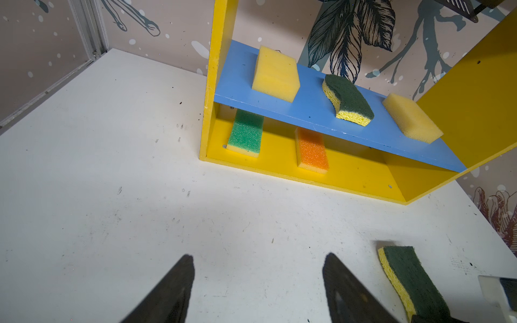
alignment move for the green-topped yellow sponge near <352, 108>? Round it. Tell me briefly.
6 in right and 1 in up.
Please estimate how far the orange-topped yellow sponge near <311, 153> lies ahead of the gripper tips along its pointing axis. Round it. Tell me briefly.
Looks like 12 in.
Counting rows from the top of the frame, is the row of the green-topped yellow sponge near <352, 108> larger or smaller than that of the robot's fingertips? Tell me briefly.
The row number is smaller for the green-topped yellow sponge near <352, 108>.
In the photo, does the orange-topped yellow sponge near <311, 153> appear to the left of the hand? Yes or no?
No.
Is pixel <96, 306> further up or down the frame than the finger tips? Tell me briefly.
Pixel <96, 306> is further down in the frame.
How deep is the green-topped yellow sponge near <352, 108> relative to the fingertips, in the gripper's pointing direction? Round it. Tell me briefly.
Roughly 9 in ahead of the tips.
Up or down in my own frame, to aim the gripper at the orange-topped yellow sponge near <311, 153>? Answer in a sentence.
Move the gripper down.
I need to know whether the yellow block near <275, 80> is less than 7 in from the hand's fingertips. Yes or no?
No.
